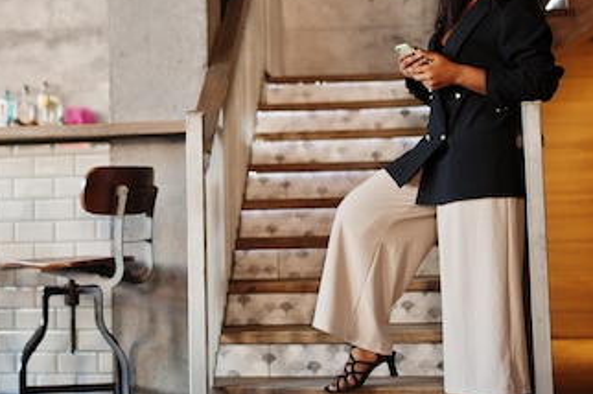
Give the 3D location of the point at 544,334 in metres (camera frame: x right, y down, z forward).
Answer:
(0.78, 0.43, 3.43)

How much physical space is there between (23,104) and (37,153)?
0.42 m

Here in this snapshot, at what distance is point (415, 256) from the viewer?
140 inches

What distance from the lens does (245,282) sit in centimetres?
434

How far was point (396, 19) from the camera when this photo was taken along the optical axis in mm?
8063

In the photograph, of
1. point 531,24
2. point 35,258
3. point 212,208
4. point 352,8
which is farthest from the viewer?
point 352,8

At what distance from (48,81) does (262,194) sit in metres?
1.21

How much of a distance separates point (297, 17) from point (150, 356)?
13.7 feet

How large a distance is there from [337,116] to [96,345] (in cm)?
191

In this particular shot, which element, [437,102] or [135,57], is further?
[135,57]

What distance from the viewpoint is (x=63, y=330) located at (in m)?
4.71

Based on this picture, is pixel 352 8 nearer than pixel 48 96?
No

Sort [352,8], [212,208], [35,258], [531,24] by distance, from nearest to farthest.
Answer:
[531,24] < [212,208] < [35,258] < [352,8]

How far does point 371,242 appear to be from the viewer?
3490mm

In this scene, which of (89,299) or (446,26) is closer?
(446,26)

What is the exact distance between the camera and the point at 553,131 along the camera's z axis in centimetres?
860

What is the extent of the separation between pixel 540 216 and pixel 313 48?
190 inches

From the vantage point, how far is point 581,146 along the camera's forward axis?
8534 millimetres

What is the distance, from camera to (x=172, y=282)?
4.54 meters

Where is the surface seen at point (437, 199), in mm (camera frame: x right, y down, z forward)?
(449, 8, 3444)

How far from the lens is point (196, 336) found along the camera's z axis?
11.8 ft

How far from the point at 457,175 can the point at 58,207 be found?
2.14 metres

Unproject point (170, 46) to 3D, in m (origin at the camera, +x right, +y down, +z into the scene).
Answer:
(-0.55, -0.66, 4.63)
